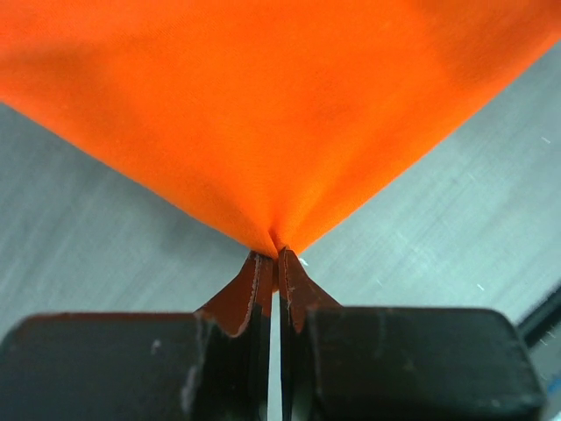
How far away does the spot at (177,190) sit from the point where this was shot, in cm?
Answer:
Roughly 13.4cm
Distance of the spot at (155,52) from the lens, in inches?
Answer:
Roughly 4.6in
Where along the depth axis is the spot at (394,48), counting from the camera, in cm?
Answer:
Roughly 13.4cm
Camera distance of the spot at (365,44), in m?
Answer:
Roughly 0.132m
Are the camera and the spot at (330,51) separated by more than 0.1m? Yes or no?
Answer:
Yes
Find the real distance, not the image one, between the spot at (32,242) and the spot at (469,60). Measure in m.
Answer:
Roughly 0.193m
